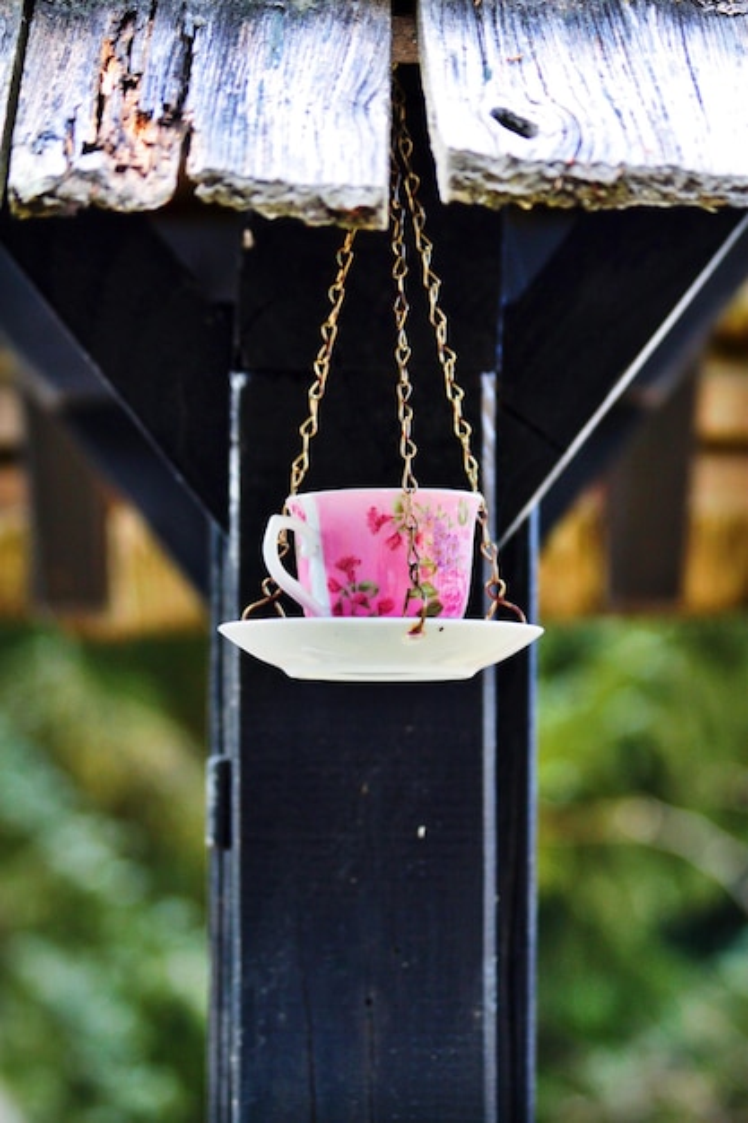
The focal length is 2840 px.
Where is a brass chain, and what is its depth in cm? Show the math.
Location: (442, 341)
Edges: (393, 78), (522, 621)
Size in the image = √((522 - 393)² + (621 - 78)²) = 558 px
Physical size ≈ 26.7 cm
Distance = focal length × physical size / size in the image = 2840 × 26.7 / 558 = 135.9 cm
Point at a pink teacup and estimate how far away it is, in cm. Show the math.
Location: (375, 551)
Edges: (262, 553), (472, 549)
Size in the image = √((472 - 262)² + (553 - 549)²) = 210 px
Physical size ≈ 9.4 cm
Distance = focal length × physical size / size in the image = 2840 × 9.4 / 210 = 127.1 cm
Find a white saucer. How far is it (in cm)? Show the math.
Location: (377, 646)
Edges: (219, 628), (542, 632)
Size in the image = √((542 - 219)² + (632 - 628)²) = 323 px
Physical size ≈ 14.1 cm
Distance = focal length × physical size / size in the image = 2840 × 14.1 / 323 = 124.0 cm
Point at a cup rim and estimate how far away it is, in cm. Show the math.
Location: (386, 490)
Edges: (287, 496), (481, 492)
Size in the image = √((481 - 287)² + (496 - 492)²) = 194 px
Physical size ≈ 8.7 cm
Distance = focal length × physical size / size in the image = 2840 × 8.7 / 194 = 127.4 cm
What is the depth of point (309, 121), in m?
1.260
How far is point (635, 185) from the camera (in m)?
1.226
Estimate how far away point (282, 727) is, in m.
1.427
